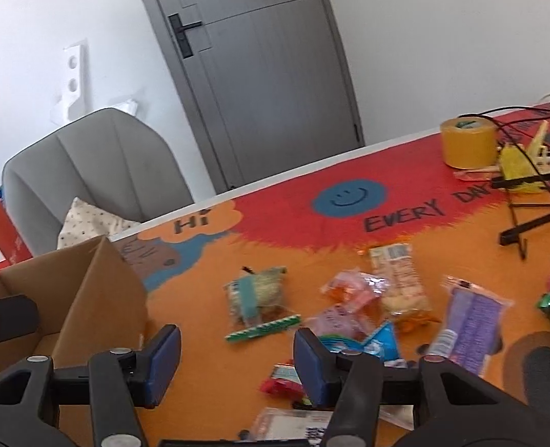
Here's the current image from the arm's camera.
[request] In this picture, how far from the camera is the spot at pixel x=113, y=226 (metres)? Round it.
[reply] Approximately 0.92 metres.
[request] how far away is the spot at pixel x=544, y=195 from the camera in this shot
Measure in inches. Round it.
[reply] Approximately 14 inches.
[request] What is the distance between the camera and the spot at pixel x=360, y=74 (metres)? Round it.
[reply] Approximately 1.78 metres.
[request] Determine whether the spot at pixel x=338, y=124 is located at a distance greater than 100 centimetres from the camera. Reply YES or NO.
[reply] YES.
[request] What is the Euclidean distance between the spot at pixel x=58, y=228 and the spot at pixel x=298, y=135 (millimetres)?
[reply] Approximately 1447 millimetres.
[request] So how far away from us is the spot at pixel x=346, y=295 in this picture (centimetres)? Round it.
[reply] Approximately 29 centimetres.
